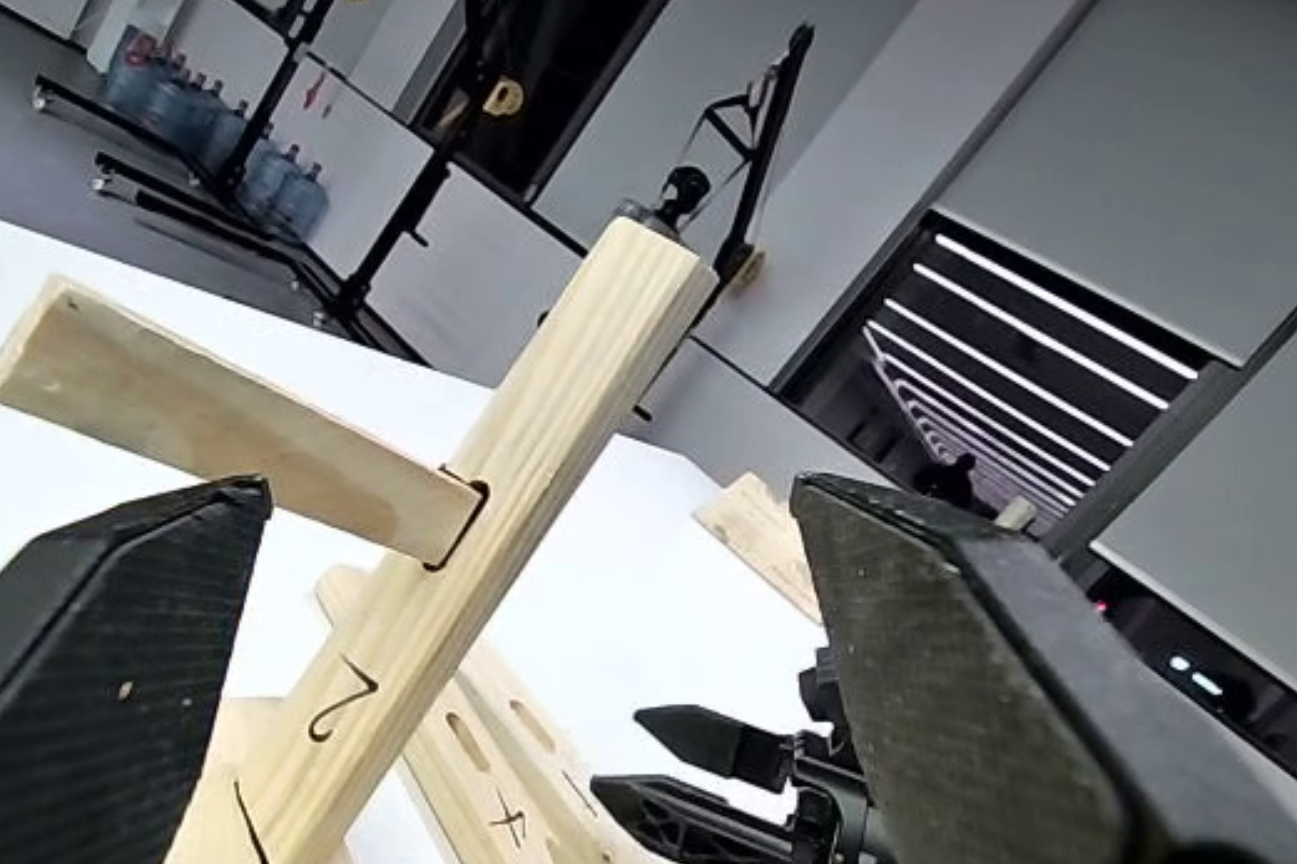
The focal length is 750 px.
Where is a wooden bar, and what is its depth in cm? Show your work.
Pixel: (621, 319)
Opposite edges: (264, 844), (671, 241)
Apparent size = √((671 - 264)² + (844 - 241)²) = 728 px
Real size ≈ 21.7 cm
Distance from the camera = focal length · real size / apparent size = 750 · 21.7 / 728 = 22.4 cm
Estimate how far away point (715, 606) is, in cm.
77.2
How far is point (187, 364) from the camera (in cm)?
15.3
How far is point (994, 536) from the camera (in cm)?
6.9
